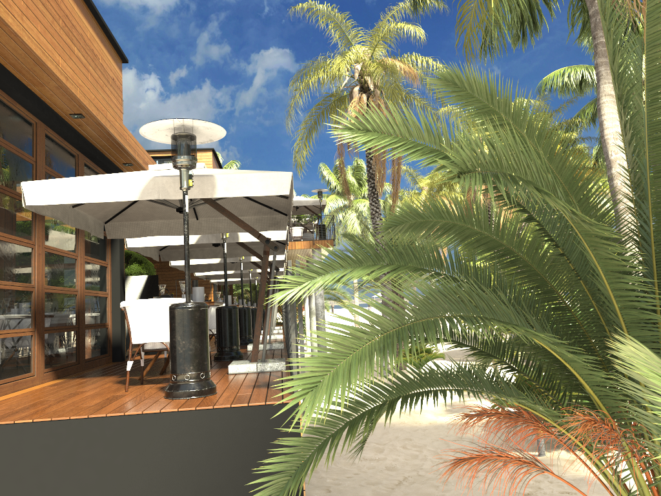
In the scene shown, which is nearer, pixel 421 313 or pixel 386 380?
pixel 421 313

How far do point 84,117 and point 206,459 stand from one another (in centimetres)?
449

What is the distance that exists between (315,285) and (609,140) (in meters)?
8.49

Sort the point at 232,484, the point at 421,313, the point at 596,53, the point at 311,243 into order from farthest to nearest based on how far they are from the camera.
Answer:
the point at 311,243
the point at 596,53
the point at 232,484
the point at 421,313

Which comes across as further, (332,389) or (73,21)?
(73,21)

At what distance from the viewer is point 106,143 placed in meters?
7.69

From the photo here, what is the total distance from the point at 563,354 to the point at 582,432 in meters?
0.61

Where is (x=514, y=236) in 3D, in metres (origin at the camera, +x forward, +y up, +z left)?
(4.60, 0.01, -1.48)

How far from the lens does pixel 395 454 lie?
9.45m

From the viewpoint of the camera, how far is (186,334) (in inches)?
173

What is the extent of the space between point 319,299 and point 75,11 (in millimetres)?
16768

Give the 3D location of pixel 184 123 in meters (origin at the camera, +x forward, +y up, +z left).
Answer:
(4.65, 0.92, 1.19)

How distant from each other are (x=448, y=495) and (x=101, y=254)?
5767 mm

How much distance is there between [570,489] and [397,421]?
5.02m

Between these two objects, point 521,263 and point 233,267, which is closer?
point 521,263

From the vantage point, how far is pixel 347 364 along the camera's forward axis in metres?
2.69

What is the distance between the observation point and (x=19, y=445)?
3757 mm

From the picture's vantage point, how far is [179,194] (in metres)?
5.15

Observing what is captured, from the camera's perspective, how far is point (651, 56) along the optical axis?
2.96 metres

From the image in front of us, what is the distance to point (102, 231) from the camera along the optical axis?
7321 mm

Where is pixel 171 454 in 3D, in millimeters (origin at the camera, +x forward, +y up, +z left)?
(3830, -1458, 1065)

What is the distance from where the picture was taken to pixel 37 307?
601 cm

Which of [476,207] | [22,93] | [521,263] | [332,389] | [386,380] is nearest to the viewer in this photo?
[332,389]
